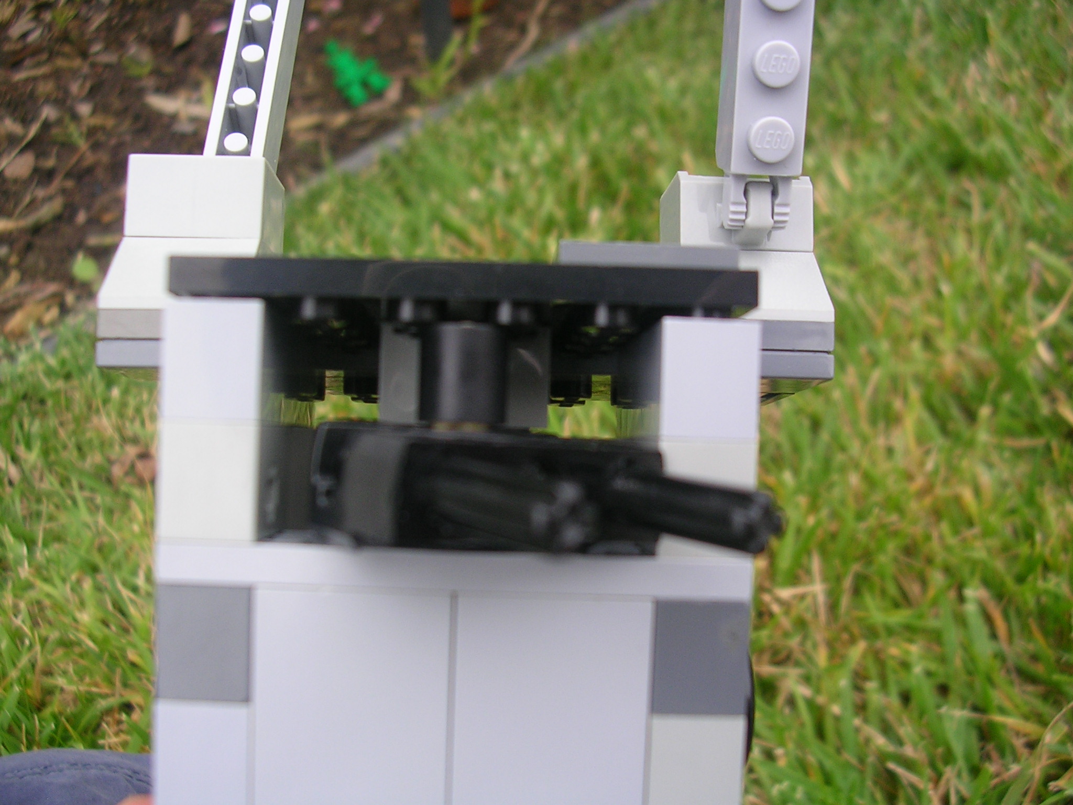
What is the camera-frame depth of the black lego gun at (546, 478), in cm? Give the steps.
Edge pixels: (312, 481), (778, 514)
Actual size across the view ≈ 4.0 cm
Size in the image = sqrt((778 - 312)^2 + (514 - 481)^2) = 467 px
Focal length ≈ 1180 px
Distance = focal length * actual size / size in the image = 1180 * 4.0 / 467 = 10.1 cm
